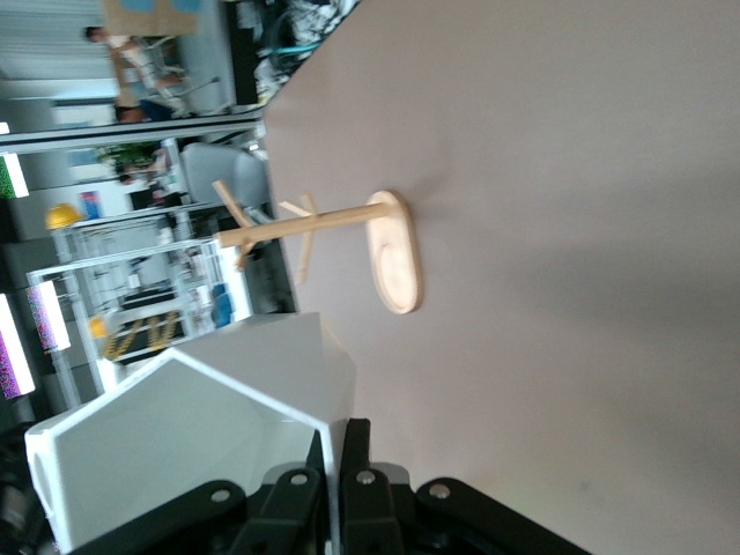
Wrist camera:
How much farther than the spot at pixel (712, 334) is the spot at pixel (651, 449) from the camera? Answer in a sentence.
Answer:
Subtracting the depth of the spot at pixel (712, 334) from that of the spot at pixel (651, 449) gives 7.3 cm.
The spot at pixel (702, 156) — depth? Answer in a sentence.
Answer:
Seen from the camera, the spot at pixel (702, 156) lies at a depth of 33.9 cm.
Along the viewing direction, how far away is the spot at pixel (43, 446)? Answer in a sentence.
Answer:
From the lens, the spot at pixel (43, 446) is about 13.5 cm away.
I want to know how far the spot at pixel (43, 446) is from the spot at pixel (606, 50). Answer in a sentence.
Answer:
The real-world distance between the spot at pixel (43, 446) and the spot at pixel (606, 50) is approximately 46.4 cm.
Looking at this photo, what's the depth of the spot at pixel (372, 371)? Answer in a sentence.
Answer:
From the viewpoint of this photo, the spot at pixel (372, 371) is 104.3 cm away.
